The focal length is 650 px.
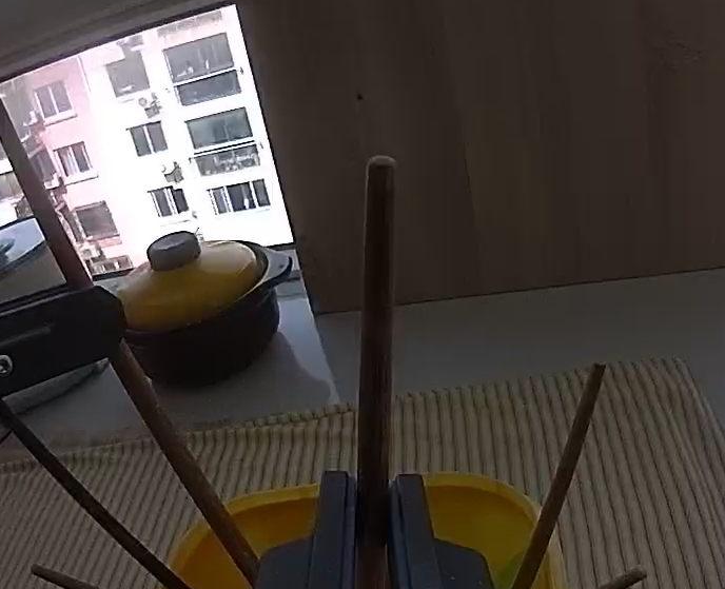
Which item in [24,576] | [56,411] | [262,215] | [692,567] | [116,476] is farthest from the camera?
[262,215]

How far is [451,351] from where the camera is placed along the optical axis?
554 millimetres

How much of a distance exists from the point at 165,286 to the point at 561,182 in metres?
0.364

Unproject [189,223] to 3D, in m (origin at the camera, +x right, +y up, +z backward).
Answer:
(-0.204, 0.084, -0.746)

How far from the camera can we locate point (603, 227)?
1.878ft

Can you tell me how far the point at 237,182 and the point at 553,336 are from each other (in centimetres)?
38.7

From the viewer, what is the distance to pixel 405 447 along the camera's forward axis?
1.493ft

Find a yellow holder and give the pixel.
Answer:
[439, 507]

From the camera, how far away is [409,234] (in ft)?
1.968

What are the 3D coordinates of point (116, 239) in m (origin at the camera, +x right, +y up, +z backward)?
(-0.305, 0.070, -0.764)

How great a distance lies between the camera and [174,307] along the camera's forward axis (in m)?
0.542

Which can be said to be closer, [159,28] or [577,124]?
[577,124]

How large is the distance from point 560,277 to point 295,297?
0.274 meters

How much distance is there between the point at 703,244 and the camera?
567mm

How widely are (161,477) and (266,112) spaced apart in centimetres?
32.5

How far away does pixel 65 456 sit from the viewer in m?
0.510

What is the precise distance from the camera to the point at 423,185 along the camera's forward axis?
0.577 meters

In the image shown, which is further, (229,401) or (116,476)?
(229,401)
